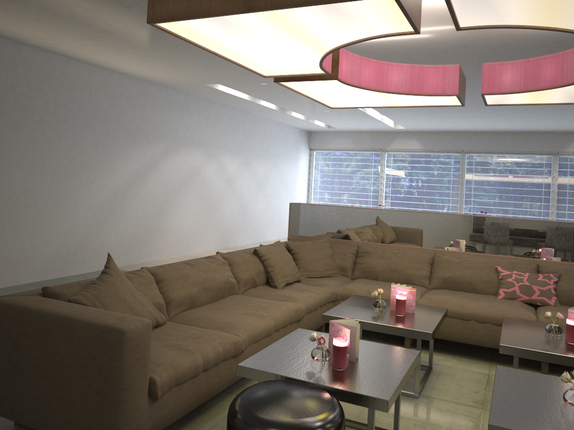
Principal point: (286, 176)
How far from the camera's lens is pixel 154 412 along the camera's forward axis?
6.65 ft

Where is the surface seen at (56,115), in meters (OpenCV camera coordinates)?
(-2.56, -0.68, 5.50)

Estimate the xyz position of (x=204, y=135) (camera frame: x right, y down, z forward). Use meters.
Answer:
(-1.34, -0.67, 8.08)

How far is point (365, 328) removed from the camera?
2.93 metres

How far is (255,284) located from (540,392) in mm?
2145

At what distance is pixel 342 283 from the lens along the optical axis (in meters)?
4.23

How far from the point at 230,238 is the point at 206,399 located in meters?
6.58

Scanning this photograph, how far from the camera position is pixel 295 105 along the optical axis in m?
8.17

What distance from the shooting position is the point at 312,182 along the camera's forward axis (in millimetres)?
12108

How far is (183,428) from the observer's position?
238cm

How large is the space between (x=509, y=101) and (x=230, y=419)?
3079 millimetres

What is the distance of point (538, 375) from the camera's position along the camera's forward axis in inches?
86.2

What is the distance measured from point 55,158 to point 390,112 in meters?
5.29

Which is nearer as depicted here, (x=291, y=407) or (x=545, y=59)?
(x=291, y=407)

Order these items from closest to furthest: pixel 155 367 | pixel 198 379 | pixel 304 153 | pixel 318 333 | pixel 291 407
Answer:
pixel 291 407 < pixel 155 367 < pixel 198 379 < pixel 318 333 < pixel 304 153

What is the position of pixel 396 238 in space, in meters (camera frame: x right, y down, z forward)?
(1.02, 0.59, 4.62)

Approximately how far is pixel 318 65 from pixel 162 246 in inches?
199

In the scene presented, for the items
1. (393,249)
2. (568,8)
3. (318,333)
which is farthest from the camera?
(393,249)

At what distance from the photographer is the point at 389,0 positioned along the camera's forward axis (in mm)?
1856

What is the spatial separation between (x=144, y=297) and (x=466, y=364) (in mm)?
2291

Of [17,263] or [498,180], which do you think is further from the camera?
[498,180]

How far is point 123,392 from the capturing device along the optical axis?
6.15 feet
